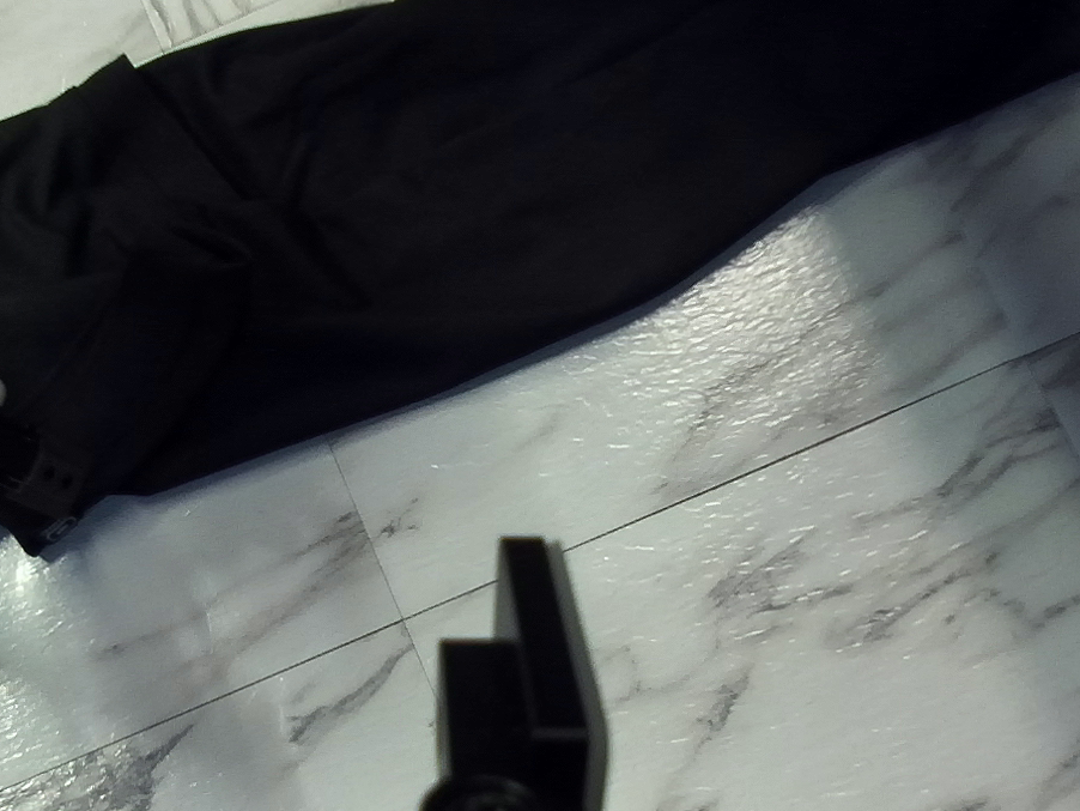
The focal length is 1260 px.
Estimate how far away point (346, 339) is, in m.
0.578
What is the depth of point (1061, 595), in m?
0.557
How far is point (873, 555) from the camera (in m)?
0.567
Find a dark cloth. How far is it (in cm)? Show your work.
Location: (332, 209)
Endpoints: (398, 1), (508, 362)
Size in the image = √((508 - 398)² + (362 - 1)²) = 377 px
Real size ≈ 18.4 cm
Depth = focal length · real size / size in the image = 1260 · 18.4 / 377 = 61.5 cm
